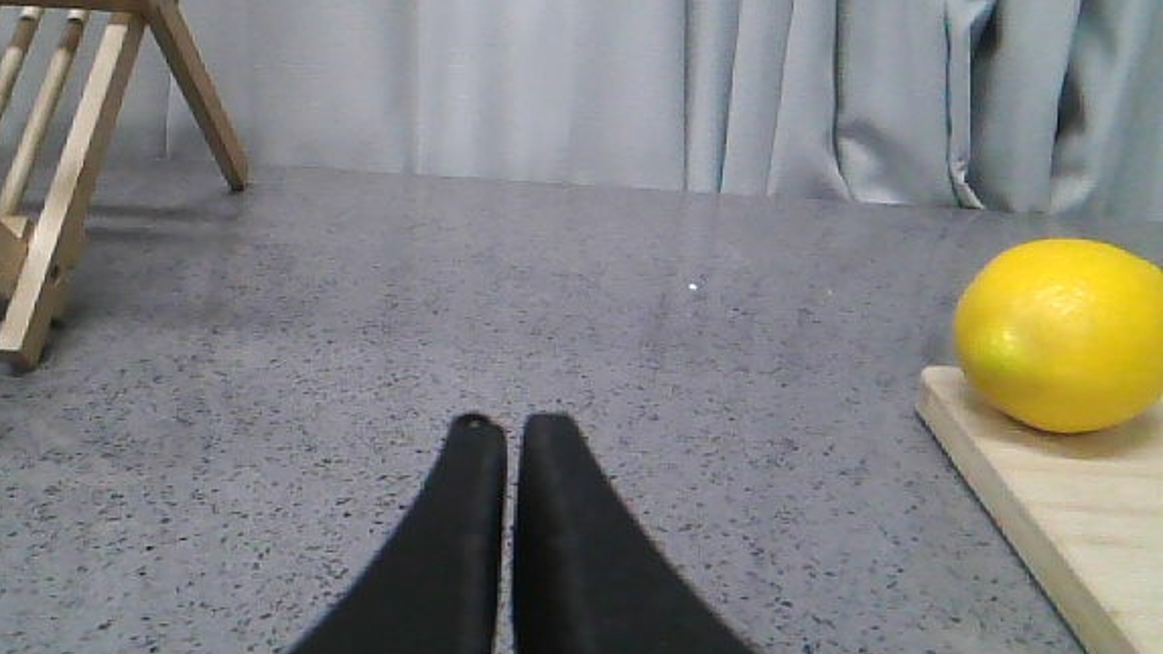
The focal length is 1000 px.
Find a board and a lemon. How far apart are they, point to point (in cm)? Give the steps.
Board: pixel (1074, 500), depth ≈ 30.7 cm
Lemon: pixel (1062, 317), depth ≈ 32.4 cm
Difference across the image ≈ 5.4 cm
Depth difference = 32.4 - 30.7 = 1.7 cm
Total distance = sqrt(difference across the image^2 + depth difference^2) = sqrt(5.4^2 + 1.7^2) = 5.7 cm
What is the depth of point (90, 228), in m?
0.568
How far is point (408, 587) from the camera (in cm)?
7.7
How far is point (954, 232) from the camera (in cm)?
65.3
